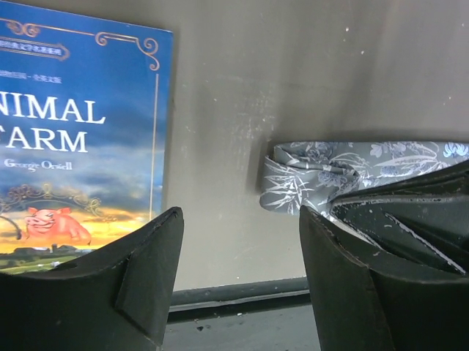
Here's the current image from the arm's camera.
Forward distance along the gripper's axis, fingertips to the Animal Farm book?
6.2 centimeters
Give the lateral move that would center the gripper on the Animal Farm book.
8.8 centimeters to the left
